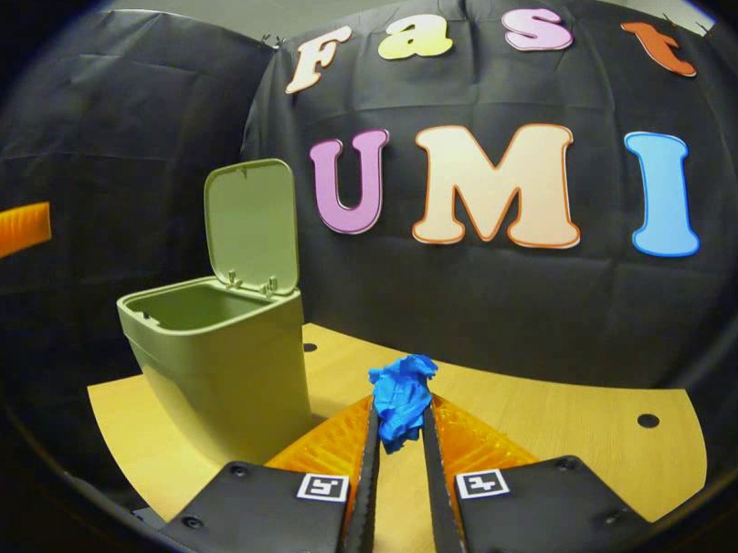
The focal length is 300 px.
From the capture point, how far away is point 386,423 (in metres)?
0.114

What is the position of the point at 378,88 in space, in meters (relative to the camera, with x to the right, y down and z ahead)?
(0.011, -0.633, 0.704)

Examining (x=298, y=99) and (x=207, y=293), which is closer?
(x=207, y=293)

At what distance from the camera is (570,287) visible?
1.703ft

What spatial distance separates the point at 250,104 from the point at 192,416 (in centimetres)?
124.6

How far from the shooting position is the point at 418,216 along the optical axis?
2.299ft

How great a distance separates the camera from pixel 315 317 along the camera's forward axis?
0.981 metres

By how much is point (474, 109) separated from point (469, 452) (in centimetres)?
75.6

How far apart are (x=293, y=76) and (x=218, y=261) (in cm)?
96.3

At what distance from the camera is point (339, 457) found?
0.083 meters

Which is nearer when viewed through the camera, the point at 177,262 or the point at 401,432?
the point at 401,432

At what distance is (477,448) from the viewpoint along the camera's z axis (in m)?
0.081

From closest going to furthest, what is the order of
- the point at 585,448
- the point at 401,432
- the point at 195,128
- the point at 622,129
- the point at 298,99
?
the point at 401,432, the point at 585,448, the point at 622,129, the point at 195,128, the point at 298,99

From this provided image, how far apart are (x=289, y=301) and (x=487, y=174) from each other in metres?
0.527

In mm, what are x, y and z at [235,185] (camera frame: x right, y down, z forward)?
(-208, -153, 394)

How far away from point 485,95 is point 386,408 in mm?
767

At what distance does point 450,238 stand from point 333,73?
0.787 meters

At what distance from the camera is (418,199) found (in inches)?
27.29

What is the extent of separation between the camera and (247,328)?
0.287m

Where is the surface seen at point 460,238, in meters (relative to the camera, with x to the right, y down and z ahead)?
(0.213, -0.100, 0.650)

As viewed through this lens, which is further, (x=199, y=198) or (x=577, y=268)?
(x=199, y=198)

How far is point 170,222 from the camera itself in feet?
2.666

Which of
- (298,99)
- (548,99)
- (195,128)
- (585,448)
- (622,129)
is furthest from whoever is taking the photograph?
(298,99)
